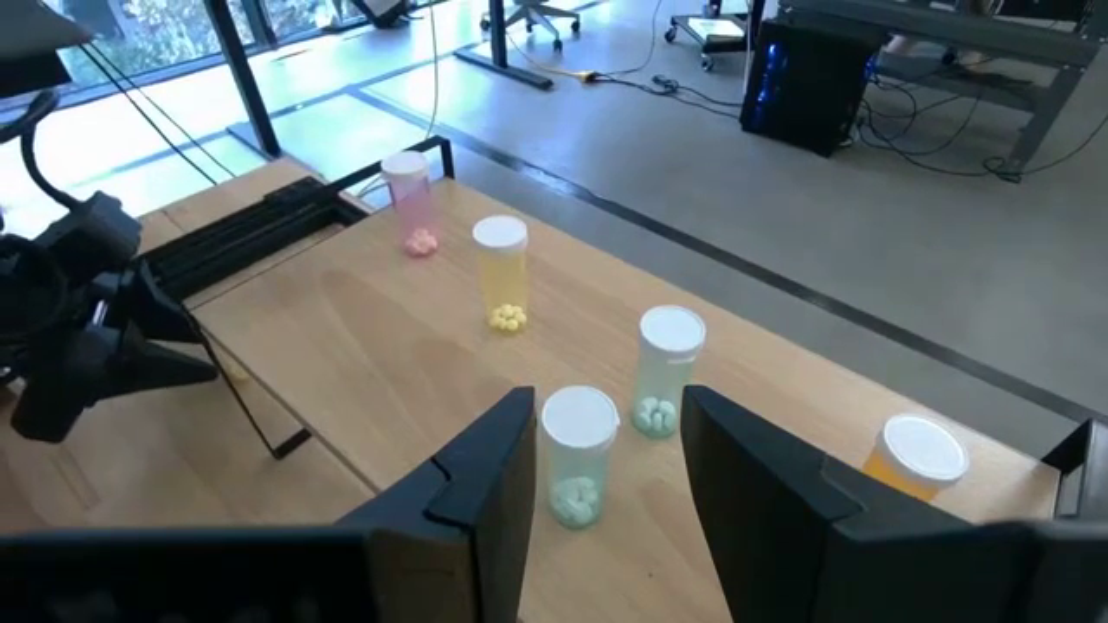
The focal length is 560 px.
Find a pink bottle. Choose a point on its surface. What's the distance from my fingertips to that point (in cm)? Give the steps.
Where the fingertips would meet: at (619, 408), depth ≈ 10.9 cm
Pink bottle: at (405, 166), depth ≈ 31.7 cm
Ahead = object depth − fingertip depth = 31.7 − 10.9 = 20.8 cm
Right of the fingertips ≈ -10.0 cm
Down from the fingertips ≈ -10.1 cm
Distance = √(ahead² + right² + down²) = √(20.8² + (-10.0)² + (-10.1)²) = 25.2 cm
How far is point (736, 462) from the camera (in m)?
0.080
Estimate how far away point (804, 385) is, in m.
0.283
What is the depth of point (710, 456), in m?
0.089
